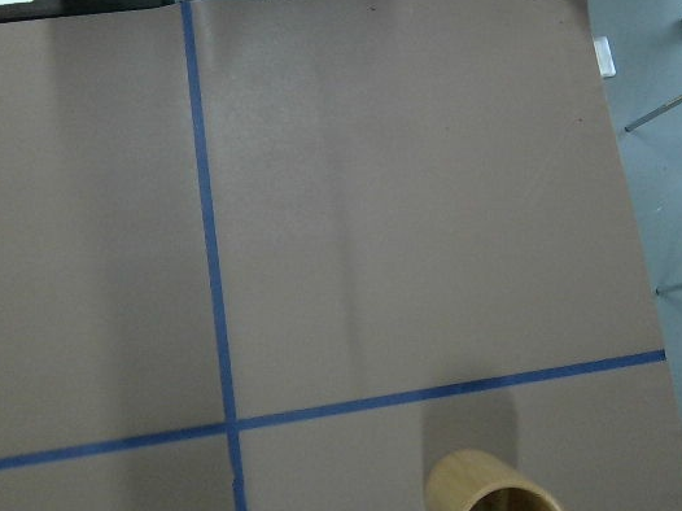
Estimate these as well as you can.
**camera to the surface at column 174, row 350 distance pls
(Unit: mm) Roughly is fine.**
534 mm

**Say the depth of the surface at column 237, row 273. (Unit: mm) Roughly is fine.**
545 mm

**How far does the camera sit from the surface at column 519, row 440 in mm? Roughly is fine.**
530 mm

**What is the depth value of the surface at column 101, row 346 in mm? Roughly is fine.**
533 mm

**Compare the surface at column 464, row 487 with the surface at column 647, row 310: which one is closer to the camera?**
the surface at column 464, row 487

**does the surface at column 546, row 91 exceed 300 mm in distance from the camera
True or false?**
true

